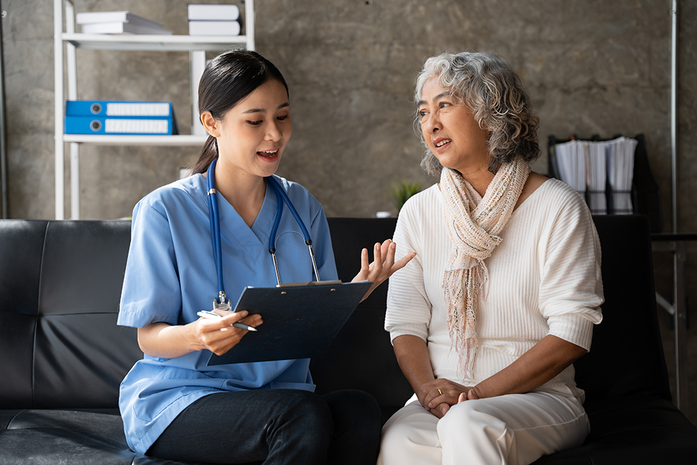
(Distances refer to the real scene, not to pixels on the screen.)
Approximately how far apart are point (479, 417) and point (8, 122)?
2.98 m

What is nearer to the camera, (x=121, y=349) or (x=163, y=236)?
(x=163, y=236)

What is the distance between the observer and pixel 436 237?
165 centimetres

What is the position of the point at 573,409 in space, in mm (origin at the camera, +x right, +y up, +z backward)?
(569, -448, -1434)

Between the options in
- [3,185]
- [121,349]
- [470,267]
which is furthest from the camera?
[3,185]

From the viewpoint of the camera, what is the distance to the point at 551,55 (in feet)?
10.6

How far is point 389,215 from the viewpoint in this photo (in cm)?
288

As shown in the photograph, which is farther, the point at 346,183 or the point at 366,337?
the point at 346,183

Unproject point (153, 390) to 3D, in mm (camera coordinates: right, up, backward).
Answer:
(-466, -377, -1355)

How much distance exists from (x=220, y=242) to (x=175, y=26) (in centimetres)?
219

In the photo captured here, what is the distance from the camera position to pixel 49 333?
6.27 feet

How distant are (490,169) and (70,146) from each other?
96.2 inches

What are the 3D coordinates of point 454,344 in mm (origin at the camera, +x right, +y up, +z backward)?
(286, -302, -1532)

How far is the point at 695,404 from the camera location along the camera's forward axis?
126 inches

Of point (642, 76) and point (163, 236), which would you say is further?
point (642, 76)

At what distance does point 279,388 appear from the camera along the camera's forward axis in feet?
4.47

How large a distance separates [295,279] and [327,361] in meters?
0.52

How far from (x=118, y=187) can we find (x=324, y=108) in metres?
1.23

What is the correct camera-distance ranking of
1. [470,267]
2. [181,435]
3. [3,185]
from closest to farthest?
[181,435] → [470,267] → [3,185]

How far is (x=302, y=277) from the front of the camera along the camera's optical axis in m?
1.53

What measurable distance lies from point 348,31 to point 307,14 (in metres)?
0.25

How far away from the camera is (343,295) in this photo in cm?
116

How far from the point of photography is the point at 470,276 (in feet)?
5.02
